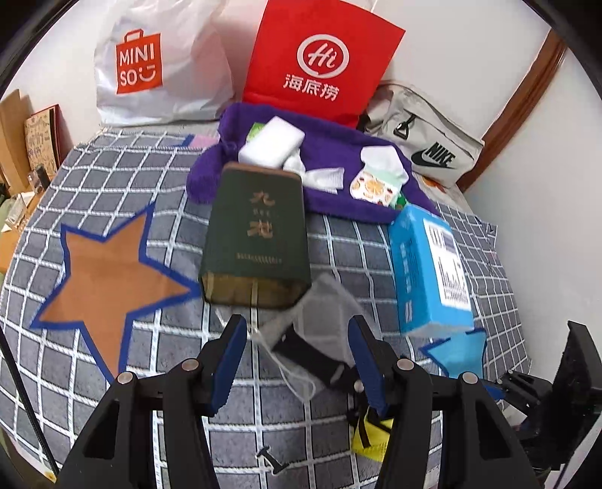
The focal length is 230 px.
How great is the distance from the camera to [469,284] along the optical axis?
1.001 feet

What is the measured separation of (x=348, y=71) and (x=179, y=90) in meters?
0.27

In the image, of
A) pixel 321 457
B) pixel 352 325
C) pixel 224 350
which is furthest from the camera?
pixel 321 457

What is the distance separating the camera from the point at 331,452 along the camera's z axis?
0.15 metres

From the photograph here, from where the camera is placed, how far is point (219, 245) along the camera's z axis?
0.15m

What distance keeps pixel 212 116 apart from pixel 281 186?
0.803 feet

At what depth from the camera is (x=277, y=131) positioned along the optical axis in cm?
26.2

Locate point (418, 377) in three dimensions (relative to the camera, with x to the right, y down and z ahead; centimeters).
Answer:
(4.2, 4.1, 6.6)

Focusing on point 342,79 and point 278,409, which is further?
point 342,79

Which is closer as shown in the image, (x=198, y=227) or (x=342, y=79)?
(x=198, y=227)

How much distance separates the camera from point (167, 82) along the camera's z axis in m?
0.21

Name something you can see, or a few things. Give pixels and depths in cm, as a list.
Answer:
- purple towel [331,151]: 37.1 cm

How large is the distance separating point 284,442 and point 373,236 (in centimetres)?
25.9

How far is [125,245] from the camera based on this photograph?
183 mm

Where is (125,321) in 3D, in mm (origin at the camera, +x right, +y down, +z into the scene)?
(-147, 51, 152)

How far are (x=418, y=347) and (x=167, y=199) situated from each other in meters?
0.33

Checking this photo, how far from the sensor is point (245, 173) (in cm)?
19.6

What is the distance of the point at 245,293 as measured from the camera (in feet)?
0.56
